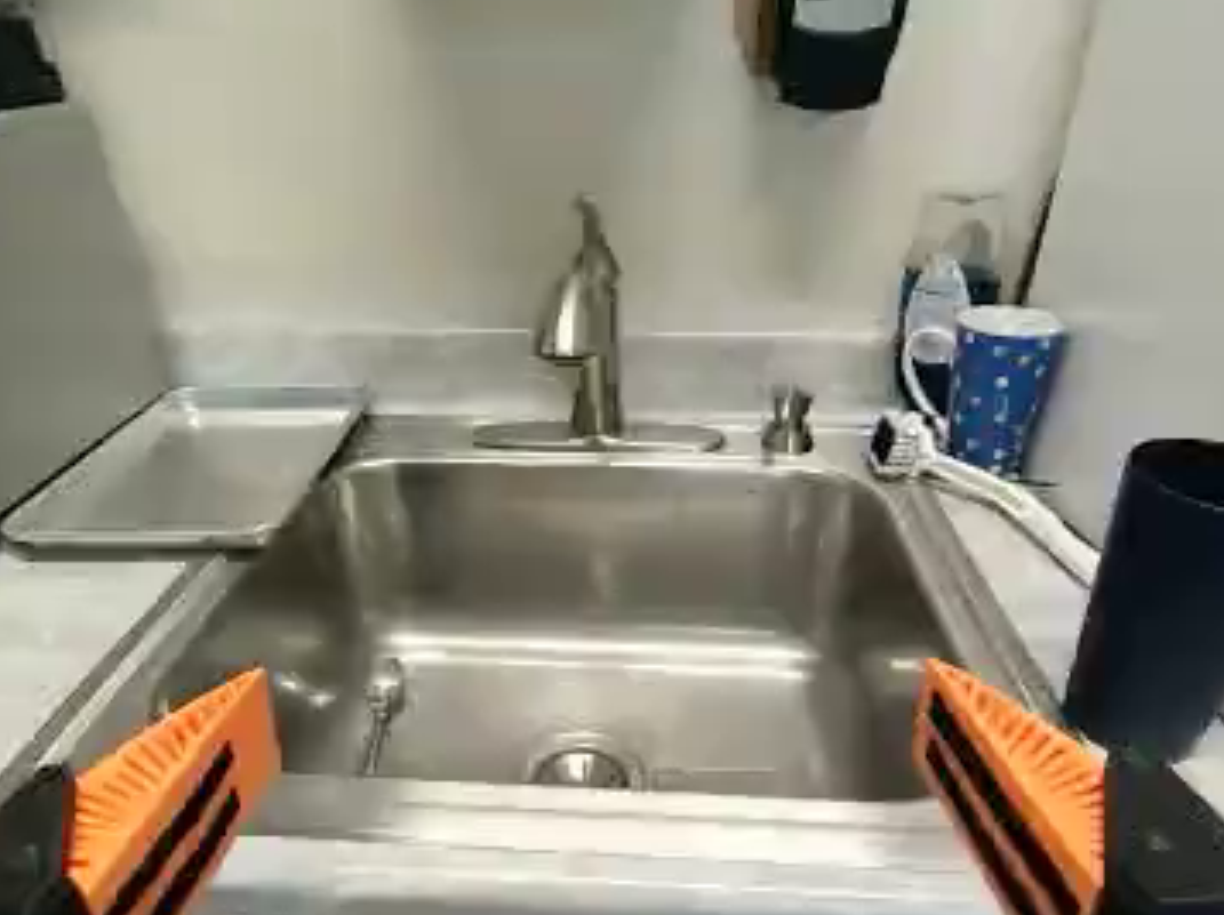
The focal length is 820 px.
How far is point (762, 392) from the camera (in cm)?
89.3
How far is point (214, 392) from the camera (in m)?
0.919
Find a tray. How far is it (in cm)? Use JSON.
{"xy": [217, 464], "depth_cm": 80.0}
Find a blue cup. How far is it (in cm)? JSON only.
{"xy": [1009, 354], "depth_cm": 69.7}
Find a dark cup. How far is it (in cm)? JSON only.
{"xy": [1215, 519], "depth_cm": 38.4}
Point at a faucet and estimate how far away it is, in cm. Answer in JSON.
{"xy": [581, 327], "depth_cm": 58.6}
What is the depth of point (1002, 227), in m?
0.780
